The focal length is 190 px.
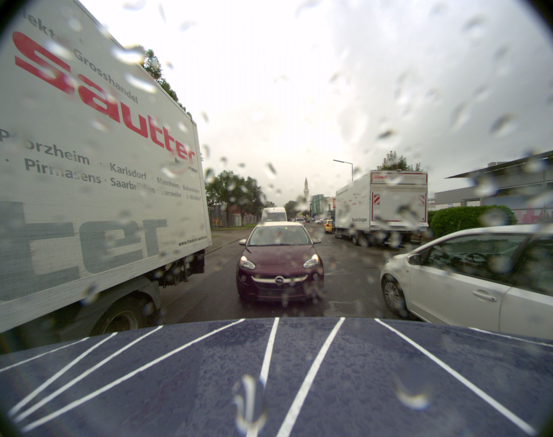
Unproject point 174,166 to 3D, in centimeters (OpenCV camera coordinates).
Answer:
(-171, -90, 322)

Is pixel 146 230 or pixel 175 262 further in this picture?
pixel 175 262

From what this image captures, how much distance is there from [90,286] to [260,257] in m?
2.50

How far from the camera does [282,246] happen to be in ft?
17.1

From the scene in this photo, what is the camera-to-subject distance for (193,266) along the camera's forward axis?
12.8ft

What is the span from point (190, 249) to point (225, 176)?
27.9m

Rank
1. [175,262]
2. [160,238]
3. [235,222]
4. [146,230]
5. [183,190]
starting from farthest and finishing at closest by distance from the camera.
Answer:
1. [235,222]
2. [183,190]
3. [175,262]
4. [160,238]
5. [146,230]

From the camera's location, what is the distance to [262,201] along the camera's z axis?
4063 cm

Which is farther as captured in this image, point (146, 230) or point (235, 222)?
point (235, 222)

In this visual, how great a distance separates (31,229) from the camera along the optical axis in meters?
1.32

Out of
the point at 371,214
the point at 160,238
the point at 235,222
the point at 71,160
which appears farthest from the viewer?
the point at 235,222

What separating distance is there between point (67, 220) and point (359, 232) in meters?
11.0

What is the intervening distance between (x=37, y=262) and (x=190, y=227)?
7.12ft

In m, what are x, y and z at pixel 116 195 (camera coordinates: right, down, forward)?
(-1.69, -0.26, 2.03)

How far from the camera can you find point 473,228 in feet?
33.2

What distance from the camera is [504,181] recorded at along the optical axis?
1439 centimetres

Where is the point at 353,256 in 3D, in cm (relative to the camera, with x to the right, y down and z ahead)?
(335, 157, 853)

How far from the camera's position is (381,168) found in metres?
18.8

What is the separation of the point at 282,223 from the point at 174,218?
1080 cm

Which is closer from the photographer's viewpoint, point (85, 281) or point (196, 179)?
point (85, 281)

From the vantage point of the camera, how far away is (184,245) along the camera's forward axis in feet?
10.6

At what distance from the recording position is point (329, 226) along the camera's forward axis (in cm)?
1971

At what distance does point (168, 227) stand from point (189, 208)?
2.42 feet
